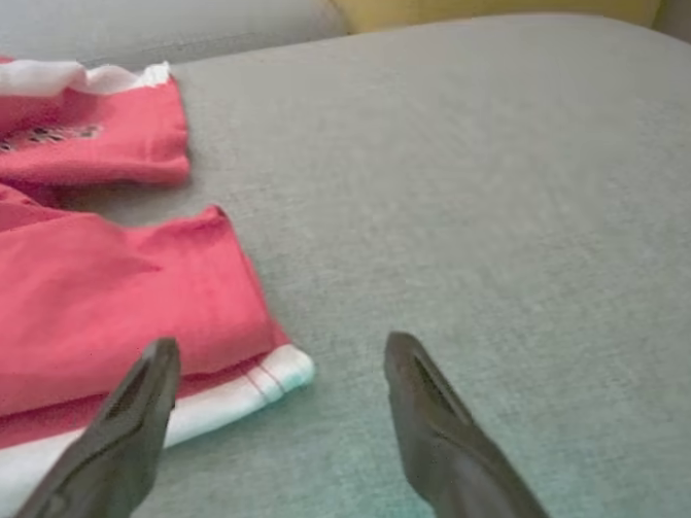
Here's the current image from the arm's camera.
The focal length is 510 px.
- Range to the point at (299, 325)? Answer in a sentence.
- Relative to the camera, the point at (299, 325) sits at a depth of 16 centimetres.
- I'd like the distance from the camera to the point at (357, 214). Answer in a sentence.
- From the viewpoint of this photo, the point at (357, 214) is 21 centimetres away.
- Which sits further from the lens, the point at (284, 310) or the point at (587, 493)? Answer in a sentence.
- Of the pair the point at (587, 493) and the point at (284, 310), the one farther out is the point at (284, 310).
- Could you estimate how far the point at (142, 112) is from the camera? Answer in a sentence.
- Looking through the camera, the point at (142, 112) is about 25 centimetres away.
